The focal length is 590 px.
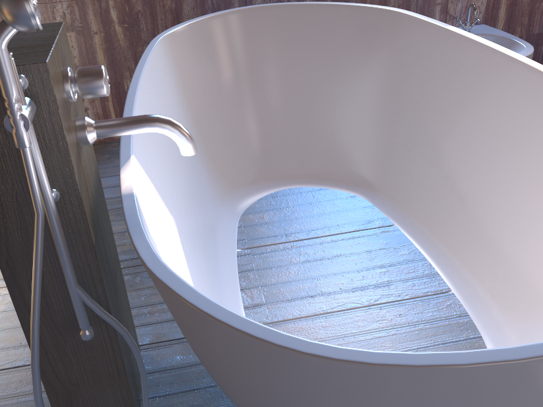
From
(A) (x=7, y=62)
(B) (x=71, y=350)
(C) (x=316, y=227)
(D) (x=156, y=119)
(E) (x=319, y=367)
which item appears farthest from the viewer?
(C) (x=316, y=227)

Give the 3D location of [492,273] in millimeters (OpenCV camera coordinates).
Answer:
(663, 210, 1780)

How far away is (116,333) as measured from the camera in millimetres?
1291

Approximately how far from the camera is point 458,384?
812mm

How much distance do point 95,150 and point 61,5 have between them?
0.68 meters

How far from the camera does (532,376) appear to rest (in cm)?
82

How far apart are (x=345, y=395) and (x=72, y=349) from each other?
70 centimetres

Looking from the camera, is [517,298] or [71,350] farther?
[517,298]

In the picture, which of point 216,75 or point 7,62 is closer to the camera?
point 7,62

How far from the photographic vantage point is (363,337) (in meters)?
1.71

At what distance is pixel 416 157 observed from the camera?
218 cm

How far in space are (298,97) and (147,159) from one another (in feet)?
3.70

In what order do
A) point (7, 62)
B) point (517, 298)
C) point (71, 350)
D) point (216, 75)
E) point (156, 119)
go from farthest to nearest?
1. point (216, 75)
2. point (517, 298)
3. point (71, 350)
4. point (156, 119)
5. point (7, 62)

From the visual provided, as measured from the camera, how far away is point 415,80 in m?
2.18

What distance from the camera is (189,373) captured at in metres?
1.62

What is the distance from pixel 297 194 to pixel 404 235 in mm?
482

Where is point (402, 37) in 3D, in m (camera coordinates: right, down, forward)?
(0.49, -0.63, 2.22)

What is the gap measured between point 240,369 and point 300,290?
935mm

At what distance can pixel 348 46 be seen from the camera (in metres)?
2.38

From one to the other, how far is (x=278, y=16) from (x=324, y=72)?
0.30 meters

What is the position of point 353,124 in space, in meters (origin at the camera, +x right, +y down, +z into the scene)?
(0.34, -0.33, 2.43)

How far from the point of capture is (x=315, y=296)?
1865mm

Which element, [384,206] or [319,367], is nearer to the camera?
[319,367]
